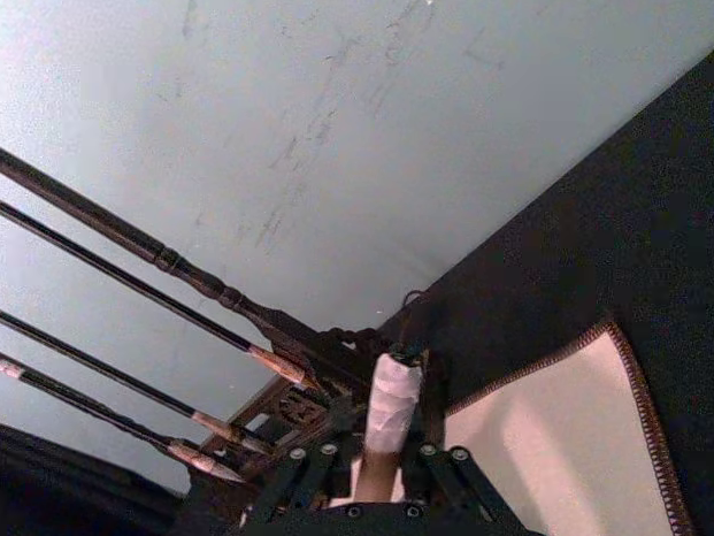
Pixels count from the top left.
am i right that point (331, 35) is further from camera than point (529, 514)
=> yes
How far is point (345, 469) from point (529, 514) in inches?
=> 4.9 in
What depth would a depth sensor at the camera report for point (345, 469) in inches?
=> 5.3 in
Roughly how far is point (322, 10) from point (331, 35) in the actual scene in inches?
=> 0.6 in
